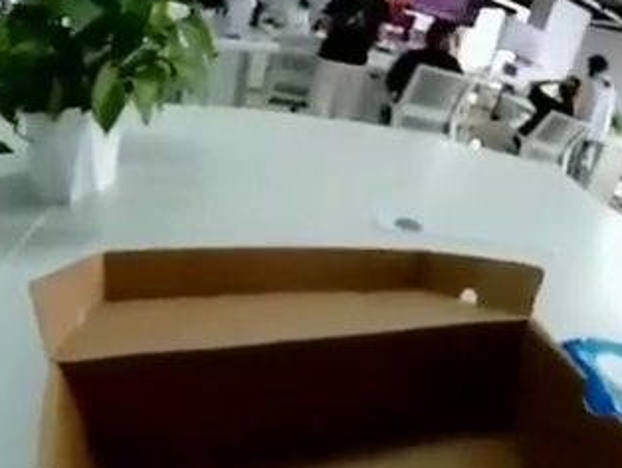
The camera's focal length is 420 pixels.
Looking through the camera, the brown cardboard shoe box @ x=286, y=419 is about 0.23 meters away.
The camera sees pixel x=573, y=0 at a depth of 4.64 meters.
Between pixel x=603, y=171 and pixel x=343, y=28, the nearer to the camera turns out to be pixel x=343, y=28.
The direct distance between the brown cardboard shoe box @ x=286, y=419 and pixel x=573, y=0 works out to 6.76 meters.
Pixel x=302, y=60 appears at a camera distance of 3.03 meters.
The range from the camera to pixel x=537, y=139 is 2.85 meters.
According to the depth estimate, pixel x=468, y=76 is 2.61 meters from the camera.
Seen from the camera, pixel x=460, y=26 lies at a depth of 2.99 meters.
